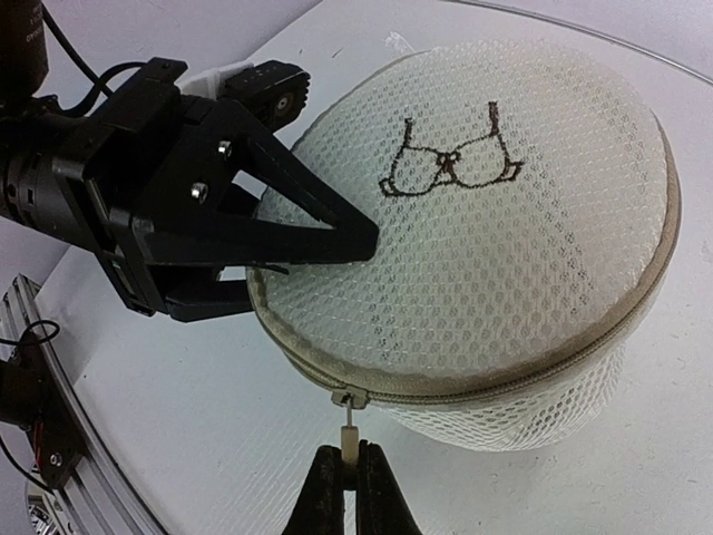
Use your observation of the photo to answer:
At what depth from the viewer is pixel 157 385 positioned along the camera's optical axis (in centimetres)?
29.6

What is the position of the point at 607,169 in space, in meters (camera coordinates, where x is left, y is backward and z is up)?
(-0.075, -0.091, 0.028)

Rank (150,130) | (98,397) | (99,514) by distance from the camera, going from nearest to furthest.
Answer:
(150,130)
(99,514)
(98,397)

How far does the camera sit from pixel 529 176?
100 millimetres

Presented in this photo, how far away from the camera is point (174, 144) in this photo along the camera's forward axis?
0.395 ft

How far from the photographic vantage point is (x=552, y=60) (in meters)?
0.12

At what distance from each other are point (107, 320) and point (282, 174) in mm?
326

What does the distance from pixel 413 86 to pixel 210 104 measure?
3.18 inches

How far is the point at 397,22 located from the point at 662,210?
1.665 feet

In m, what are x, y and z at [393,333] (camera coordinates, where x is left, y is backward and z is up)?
(-0.011, -0.096, -0.017)

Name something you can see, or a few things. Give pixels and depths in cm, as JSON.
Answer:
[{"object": "laundry bag", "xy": [490, 256], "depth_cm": 9.5}]

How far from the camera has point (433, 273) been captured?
9.9 centimetres

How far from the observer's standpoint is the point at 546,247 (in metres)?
0.09

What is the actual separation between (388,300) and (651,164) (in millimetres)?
89

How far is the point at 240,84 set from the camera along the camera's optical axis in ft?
0.56

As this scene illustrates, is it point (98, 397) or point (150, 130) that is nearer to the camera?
point (150, 130)

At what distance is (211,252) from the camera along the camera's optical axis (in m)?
0.11

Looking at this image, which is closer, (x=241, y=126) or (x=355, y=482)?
(x=355, y=482)
